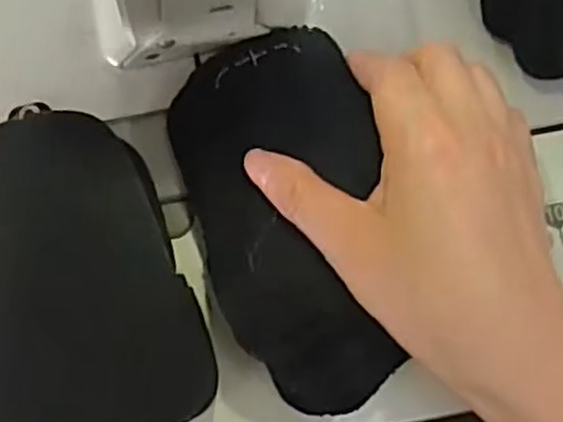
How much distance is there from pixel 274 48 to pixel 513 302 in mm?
146

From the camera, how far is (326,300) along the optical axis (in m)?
0.312

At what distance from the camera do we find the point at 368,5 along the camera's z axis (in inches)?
14.24

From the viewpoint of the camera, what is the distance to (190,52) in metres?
0.352

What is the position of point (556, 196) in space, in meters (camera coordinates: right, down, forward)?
(0.124, -0.007, 0.368)

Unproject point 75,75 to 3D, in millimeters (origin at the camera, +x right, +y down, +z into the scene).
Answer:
(-94, -62, 349)

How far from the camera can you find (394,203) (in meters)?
0.281

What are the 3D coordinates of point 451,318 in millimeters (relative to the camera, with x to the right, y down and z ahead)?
(56, 36, 270)

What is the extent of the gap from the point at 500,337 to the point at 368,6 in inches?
6.66

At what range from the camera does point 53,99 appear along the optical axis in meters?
0.346

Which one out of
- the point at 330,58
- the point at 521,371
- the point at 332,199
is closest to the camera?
the point at 521,371

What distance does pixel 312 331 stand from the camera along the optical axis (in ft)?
1.032

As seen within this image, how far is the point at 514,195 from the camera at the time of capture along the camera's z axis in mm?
289

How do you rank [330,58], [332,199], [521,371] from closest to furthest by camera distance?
[521,371] < [332,199] < [330,58]

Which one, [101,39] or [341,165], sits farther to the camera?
[101,39]

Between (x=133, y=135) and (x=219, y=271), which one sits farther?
(x=133, y=135)

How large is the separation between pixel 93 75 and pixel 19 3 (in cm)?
4.9

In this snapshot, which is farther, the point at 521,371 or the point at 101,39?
the point at 101,39

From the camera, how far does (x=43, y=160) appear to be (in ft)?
1.026

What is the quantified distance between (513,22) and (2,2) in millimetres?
228

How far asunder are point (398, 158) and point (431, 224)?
26 millimetres

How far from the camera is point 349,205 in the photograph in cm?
29.3

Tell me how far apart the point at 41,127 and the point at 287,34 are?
11.2 cm
